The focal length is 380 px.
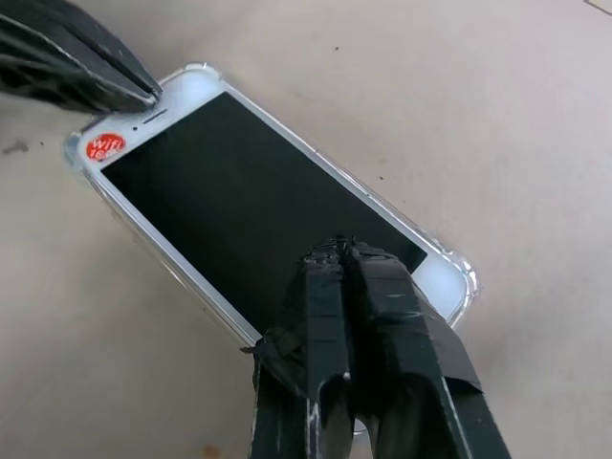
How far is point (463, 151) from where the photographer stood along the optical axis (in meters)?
0.139

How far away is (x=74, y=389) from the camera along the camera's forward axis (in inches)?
4.01

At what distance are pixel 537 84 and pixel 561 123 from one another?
20 millimetres

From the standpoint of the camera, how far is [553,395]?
0.339 ft

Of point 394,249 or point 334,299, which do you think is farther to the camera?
point 394,249

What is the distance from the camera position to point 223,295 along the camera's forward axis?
102 mm

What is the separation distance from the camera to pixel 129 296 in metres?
0.112

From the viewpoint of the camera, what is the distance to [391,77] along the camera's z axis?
15.3 cm

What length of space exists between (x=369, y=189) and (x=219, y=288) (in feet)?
0.190

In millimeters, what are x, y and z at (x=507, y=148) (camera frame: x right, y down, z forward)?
(77, -30, 140)

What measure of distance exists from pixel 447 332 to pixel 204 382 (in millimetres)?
68

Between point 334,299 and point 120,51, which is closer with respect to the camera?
point 334,299

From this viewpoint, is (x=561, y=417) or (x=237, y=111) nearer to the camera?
(x=561, y=417)

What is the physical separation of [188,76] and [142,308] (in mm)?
82

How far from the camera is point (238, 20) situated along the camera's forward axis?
164mm

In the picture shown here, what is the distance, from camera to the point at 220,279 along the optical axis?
0.339ft

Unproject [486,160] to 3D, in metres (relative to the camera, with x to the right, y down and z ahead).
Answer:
(0.068, -0.025, 0.137)
